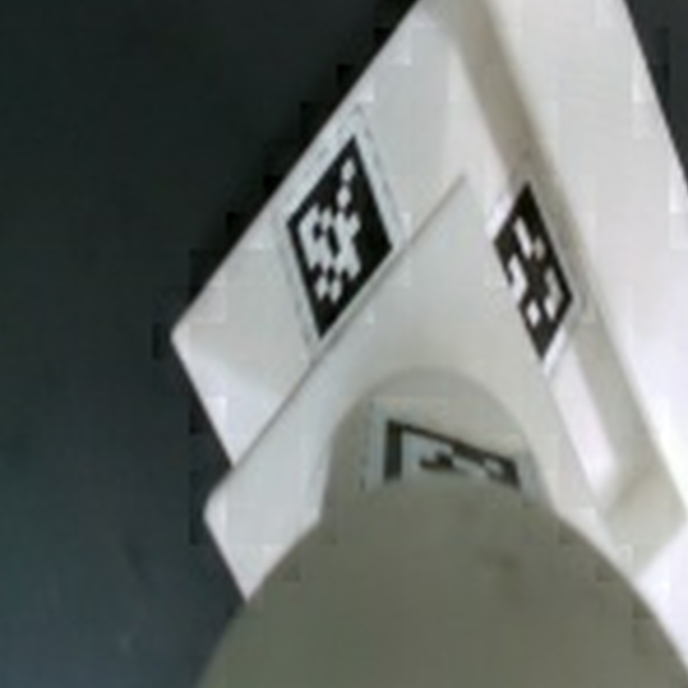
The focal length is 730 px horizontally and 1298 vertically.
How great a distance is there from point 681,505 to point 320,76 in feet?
0.339

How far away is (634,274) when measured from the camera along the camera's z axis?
15.6cm

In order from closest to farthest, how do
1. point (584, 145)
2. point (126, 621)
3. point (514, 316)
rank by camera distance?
point (514, 316) < point (584, 145) < point (126, 621)

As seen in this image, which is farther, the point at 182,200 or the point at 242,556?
the point at 182,200

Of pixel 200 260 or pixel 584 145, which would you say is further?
pixel 200 260

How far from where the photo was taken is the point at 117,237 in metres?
0.188

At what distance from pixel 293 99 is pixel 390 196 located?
3.2 centimetres

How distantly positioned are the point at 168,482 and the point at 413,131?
0.280 feet

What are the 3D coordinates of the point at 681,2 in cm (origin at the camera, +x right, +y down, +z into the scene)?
(8.0, -4.6, 17.3)

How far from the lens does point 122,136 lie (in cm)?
18.4

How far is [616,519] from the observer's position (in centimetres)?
18.1

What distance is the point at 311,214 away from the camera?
17.1 cm

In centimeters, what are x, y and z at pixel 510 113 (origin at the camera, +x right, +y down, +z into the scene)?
(3.8, -3.0, 16.7)

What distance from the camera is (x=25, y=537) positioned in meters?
0.201

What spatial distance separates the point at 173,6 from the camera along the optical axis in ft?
0.585

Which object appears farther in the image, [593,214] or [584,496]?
[593,214]

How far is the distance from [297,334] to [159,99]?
49 mm

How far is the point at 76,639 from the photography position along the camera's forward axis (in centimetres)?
20.5

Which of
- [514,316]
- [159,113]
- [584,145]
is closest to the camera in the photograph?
[514,316]

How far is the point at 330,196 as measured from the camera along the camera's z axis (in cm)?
16.9

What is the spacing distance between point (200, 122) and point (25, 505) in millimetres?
76

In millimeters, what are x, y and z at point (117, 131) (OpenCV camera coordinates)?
(-55, -29, 184)

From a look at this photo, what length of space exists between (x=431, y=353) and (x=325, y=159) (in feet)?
0.188
